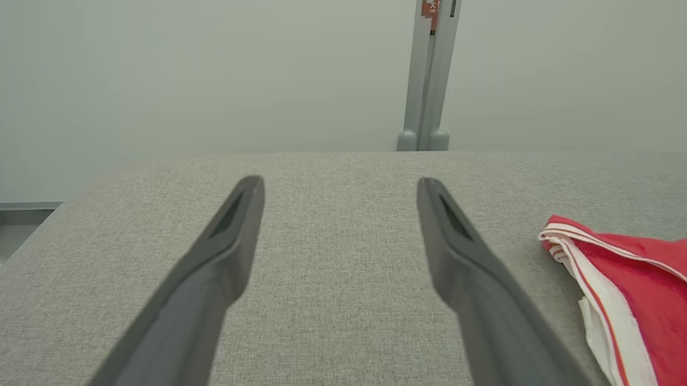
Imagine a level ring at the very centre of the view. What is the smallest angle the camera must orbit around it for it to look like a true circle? 54°
